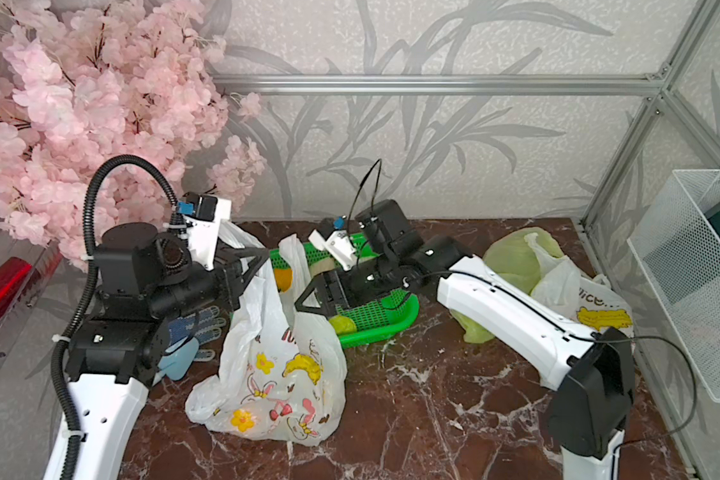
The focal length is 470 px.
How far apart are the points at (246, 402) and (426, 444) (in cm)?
34.8
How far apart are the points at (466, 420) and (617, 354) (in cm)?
45.5
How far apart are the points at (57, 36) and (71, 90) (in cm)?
30.6
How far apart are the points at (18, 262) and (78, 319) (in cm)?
26.0
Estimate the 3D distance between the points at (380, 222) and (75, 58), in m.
0.533
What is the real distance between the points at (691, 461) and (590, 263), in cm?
46.4
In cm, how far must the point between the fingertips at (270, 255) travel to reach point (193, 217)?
13.5
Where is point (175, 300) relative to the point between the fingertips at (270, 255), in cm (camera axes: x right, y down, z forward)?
-9.6, 5.4, -11.1
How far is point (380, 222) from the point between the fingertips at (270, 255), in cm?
16.1
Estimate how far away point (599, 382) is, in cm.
48.0
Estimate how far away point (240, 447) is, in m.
0.865
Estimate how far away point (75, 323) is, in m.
0.501
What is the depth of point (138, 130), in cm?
71.1
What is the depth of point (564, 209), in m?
1.255
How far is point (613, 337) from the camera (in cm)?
50.4
